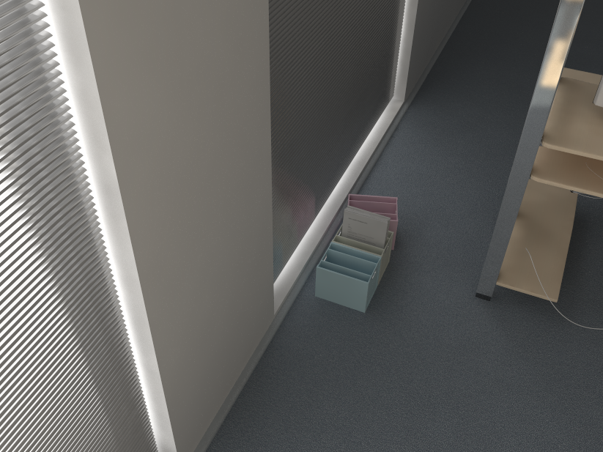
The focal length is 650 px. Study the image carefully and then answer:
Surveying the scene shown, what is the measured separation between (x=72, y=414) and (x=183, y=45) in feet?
3.23

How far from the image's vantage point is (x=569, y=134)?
249 centimetres

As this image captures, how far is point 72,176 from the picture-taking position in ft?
4.63

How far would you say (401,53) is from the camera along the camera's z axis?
4069 millimetres

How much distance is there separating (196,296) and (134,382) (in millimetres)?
319

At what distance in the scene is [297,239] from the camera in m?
3.14

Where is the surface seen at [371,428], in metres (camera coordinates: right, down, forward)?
(0.27, 0.79, 2.54)

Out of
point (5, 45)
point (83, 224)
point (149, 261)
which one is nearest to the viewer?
point (5, 45)

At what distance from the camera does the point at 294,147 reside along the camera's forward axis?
2.73m

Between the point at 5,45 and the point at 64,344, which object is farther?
the point at 64,344

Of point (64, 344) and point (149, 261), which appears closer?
point (64, 344)

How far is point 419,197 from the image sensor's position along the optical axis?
11.8ft

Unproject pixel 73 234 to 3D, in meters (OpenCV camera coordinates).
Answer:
(-0.52, 0.02, 1.48)

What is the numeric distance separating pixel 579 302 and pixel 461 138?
137 cm

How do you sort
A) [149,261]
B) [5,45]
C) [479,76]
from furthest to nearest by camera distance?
1. [479,76]
2. [149,261]
3. [5,45]

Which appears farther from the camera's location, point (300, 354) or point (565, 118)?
point (300, 354)

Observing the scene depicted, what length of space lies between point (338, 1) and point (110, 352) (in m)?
1.75

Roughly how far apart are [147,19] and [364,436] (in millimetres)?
1776

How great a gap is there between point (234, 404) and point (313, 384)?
335 millimetres

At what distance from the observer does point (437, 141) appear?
402cm

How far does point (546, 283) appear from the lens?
2945 millimetres

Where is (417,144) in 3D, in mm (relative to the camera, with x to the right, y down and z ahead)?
(709, -495, 3989)

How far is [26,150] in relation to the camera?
49.1 inches
